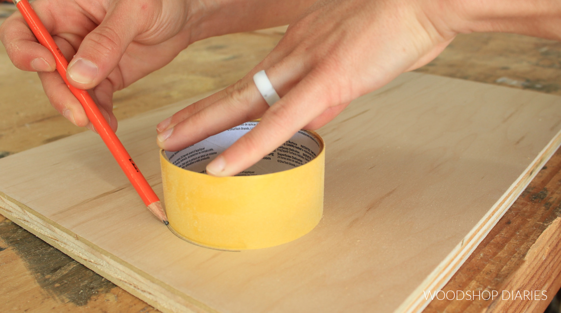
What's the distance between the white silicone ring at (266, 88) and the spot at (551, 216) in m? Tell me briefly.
Close to 0.196 m.
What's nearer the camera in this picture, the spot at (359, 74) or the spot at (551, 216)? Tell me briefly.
The spot at (359, 74), I think.
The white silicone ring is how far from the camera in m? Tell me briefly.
Maybe 0.351 m.
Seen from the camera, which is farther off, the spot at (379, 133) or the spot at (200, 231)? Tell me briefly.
The spot at (379, 133) is farther.
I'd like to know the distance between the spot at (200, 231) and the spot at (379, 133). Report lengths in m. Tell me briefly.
Approximately 0.193 m.
